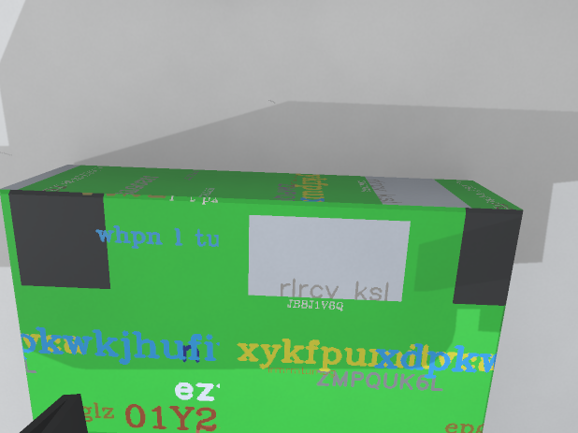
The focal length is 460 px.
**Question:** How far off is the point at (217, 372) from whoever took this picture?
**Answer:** 11 centimetres

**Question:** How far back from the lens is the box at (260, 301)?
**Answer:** 10 centimetres

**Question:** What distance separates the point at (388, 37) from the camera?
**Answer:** 12 centimetres

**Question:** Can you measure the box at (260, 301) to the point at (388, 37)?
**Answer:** 7 centimetres

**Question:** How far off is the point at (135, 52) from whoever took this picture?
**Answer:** 12 centimetres

